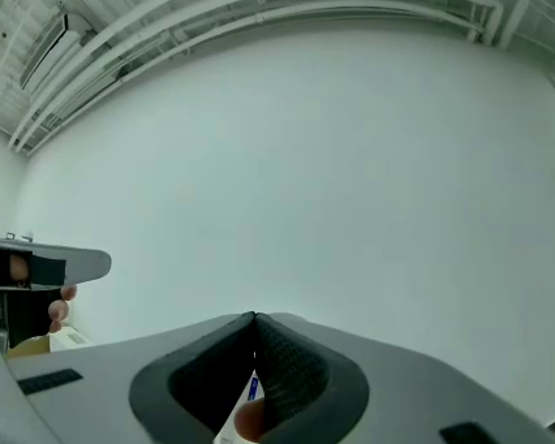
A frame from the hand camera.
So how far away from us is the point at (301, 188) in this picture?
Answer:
Depth: 24.8 inches.
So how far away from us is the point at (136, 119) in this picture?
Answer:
Depth: 39.7 inches.
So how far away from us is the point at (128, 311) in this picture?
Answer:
Depth: 25.4 inches.
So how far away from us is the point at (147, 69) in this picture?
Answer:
Depth: 47.8 inches.
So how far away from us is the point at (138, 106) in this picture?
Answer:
Depth: 41.4 inches.
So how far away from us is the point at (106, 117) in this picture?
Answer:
Depth: 45.5 inches.
